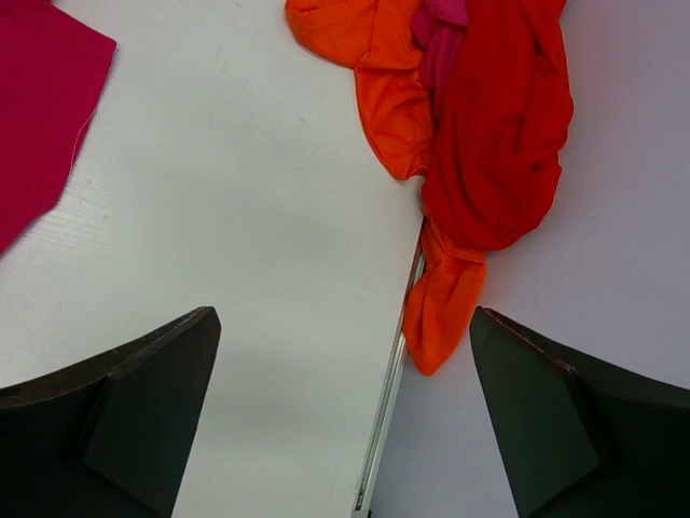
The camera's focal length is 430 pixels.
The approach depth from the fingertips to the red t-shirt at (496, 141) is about 11 inches.
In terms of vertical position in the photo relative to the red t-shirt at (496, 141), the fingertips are further down.
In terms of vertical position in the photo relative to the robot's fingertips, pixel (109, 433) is further down.
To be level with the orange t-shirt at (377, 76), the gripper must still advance 15 inches.
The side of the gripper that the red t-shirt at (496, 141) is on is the right.
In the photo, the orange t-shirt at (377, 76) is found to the right of the gripper.
